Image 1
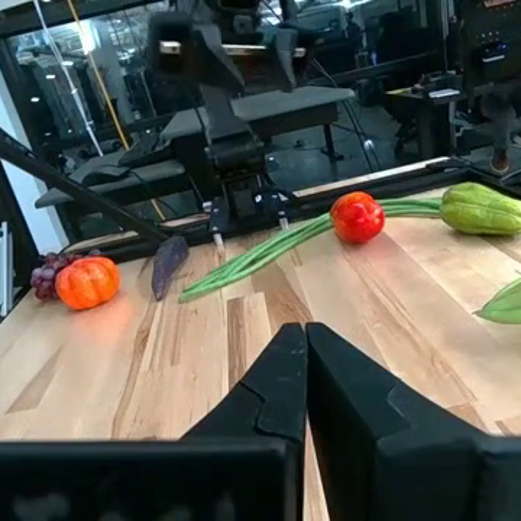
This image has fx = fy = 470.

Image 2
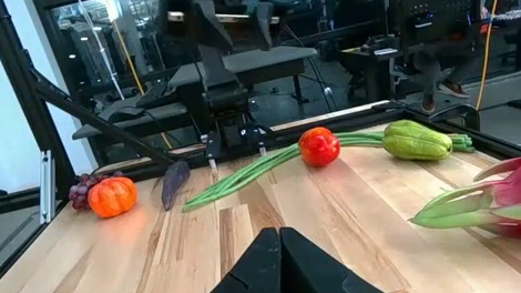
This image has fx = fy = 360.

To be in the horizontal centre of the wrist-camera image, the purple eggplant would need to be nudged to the right.
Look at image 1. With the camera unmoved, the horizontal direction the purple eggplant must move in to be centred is right.
